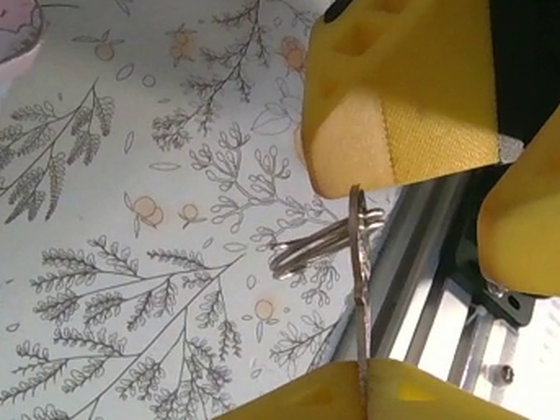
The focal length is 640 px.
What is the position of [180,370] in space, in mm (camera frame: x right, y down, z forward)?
(-39, 64, 266)

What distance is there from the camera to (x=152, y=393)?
258mm

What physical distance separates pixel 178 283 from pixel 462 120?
16.8 cm

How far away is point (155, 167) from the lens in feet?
0.94

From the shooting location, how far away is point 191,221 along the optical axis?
28.9 centimetres

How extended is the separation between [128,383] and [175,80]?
0.14 meters

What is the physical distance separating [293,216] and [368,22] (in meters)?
0.20

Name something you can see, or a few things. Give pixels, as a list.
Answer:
- wire ring (314, 245)
- key (358, 268)

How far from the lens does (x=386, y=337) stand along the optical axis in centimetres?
32.8

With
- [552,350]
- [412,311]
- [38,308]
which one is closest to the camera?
[38,308]

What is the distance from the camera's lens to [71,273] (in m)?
0.26

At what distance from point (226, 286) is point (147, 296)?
3.5 centimetres

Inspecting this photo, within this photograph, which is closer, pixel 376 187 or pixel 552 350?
pixel 376 187

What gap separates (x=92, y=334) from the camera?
9.98 inches

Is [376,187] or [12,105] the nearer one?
[376,187]

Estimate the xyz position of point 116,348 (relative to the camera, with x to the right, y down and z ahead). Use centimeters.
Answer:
(-6.2, 5.3, 25.6)

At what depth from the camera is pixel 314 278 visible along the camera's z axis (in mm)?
313

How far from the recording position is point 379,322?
328mm
